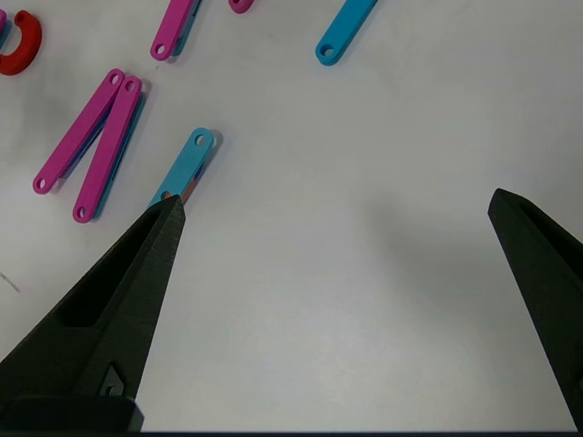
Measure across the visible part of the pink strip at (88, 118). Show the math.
Real size: about 13.0 cm
Endpoints: (37, 193), (122, 71)
Size in pixels = sqrt((122 - 37)^2 + (193 - 71)^2) = 149 px
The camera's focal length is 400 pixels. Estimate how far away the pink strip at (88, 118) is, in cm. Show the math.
Distance = focal length * real size / size in pixels = 400 * 13.0 / 149 = 34.9 cm
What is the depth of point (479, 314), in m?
0.23
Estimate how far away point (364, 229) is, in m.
0.26
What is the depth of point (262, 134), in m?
0.30
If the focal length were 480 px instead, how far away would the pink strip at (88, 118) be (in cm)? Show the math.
Distance = focal length * real size / size in pixels = 480 * 13.0 / 149 = 41.9 cm
